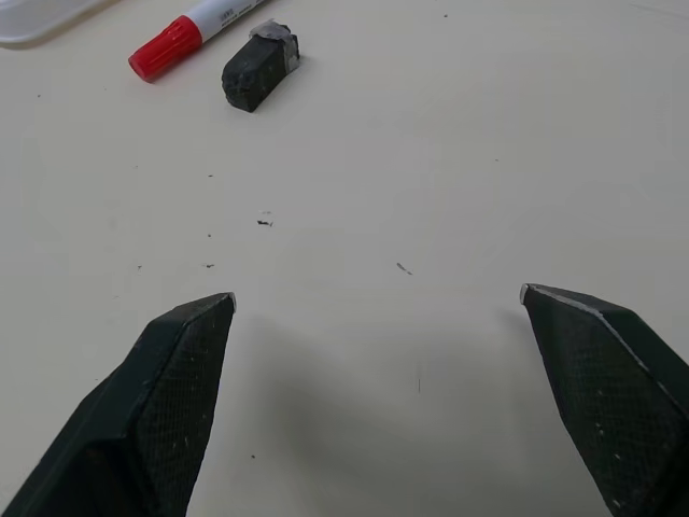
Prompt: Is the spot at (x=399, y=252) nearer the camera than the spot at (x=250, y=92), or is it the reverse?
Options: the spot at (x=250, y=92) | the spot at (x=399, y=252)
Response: the spot at (x=399, y=252)

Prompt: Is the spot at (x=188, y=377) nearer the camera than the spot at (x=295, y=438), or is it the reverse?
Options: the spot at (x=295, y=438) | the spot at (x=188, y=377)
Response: the spot at (x=188, y=377)

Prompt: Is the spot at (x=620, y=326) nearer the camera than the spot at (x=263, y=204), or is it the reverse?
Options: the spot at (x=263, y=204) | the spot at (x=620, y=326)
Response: the spot at (x=620, y=326)

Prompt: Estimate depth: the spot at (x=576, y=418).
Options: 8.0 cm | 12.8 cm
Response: 8.0 cm

